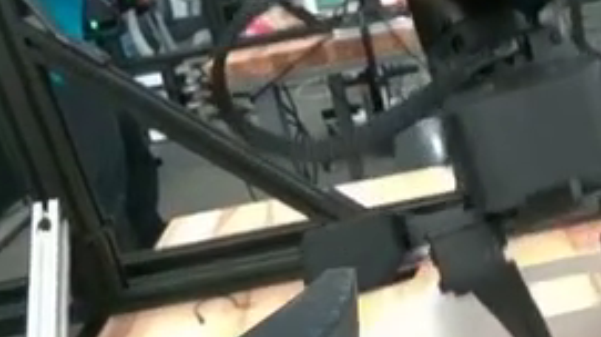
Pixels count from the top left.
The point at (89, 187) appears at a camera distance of 0.592 meters.
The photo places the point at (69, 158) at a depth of 0.581 meters.
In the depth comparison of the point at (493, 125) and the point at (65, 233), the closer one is the point at (493, 125).
